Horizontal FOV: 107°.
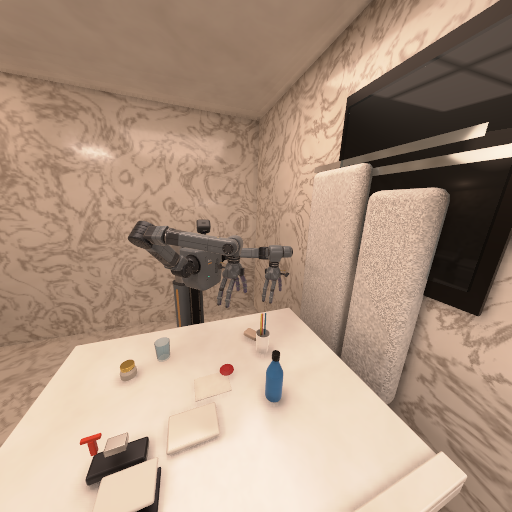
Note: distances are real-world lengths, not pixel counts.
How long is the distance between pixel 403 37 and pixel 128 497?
1887 mm

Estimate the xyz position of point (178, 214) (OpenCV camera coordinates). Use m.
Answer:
(-0.977, -0.523, 2.394)

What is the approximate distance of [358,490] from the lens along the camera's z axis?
50.4cm

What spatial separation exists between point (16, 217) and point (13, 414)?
174.0 cm

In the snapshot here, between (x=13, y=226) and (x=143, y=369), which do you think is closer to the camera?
(x=143, y=369)

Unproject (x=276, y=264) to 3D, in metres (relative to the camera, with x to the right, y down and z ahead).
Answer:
(0.117, 0.049, 1.087)

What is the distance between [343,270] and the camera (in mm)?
1160

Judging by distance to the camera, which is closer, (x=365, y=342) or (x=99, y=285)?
(x=365, y=342)

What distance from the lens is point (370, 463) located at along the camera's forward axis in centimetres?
55.8

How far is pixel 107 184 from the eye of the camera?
207.4cm

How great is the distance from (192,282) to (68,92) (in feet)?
7.338

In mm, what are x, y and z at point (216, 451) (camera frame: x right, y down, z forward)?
(-120, 592, 575)

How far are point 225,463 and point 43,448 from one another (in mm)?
550

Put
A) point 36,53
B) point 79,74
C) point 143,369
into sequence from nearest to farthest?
1. point 143,369
2. point 36,53
3. point 79,74

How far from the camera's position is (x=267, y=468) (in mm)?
541

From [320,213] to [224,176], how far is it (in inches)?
63.66

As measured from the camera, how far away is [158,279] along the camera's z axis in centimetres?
251.1

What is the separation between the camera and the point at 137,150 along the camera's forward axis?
6.852ft

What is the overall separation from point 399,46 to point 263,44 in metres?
0.857

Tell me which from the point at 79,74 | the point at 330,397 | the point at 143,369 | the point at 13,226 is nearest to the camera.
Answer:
the point at 330,397

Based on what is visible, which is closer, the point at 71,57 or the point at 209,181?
the point at 71,57

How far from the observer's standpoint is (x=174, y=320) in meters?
2.680

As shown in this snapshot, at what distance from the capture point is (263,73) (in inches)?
61.22
